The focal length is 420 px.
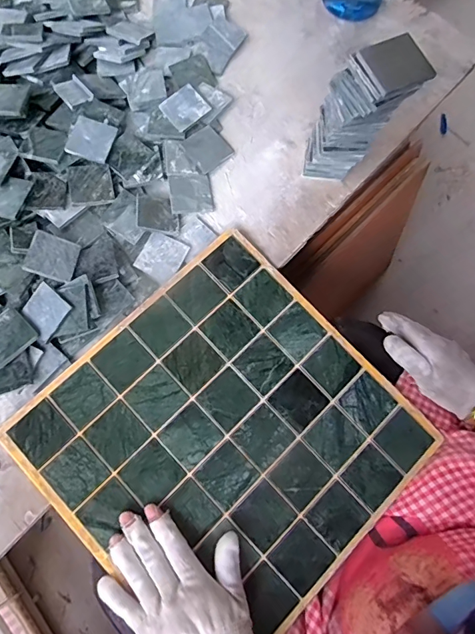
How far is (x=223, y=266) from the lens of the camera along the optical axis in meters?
0.46

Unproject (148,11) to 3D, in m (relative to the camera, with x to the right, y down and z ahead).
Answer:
(-0.127, -0.431, 0.580)

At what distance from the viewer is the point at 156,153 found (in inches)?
19.60

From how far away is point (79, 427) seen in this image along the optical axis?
42.4cm

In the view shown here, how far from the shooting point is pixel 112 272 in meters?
0.45

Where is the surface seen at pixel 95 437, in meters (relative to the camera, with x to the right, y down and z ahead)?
(-0.144, 0.121, 0.423)

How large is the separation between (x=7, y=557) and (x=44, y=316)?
2.179ft

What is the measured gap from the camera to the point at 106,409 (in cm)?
42.8

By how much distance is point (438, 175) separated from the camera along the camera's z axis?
1053mm

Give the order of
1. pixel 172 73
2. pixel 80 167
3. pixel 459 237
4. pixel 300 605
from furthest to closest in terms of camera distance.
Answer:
1. pixel 459 237
2. pixel 172 73
3. pixel 80 167
4. pixel 300 605

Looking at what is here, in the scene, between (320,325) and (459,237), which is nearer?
(320,325)

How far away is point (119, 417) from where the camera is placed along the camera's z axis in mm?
428

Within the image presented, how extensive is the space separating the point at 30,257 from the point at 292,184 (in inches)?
12.17

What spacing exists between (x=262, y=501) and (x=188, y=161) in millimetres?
389

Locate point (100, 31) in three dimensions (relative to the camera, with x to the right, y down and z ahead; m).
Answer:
(-0.179, -0.373, 0.535)

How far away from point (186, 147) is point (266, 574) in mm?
474

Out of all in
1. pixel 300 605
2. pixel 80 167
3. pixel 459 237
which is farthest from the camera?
pixel 459 237

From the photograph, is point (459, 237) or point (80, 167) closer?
point (80, 167)

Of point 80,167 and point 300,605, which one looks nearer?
point 300,605

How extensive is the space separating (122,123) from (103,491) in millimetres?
426

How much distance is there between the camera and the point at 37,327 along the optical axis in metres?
0.44

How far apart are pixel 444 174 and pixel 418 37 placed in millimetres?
552

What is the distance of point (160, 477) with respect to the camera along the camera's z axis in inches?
16.59
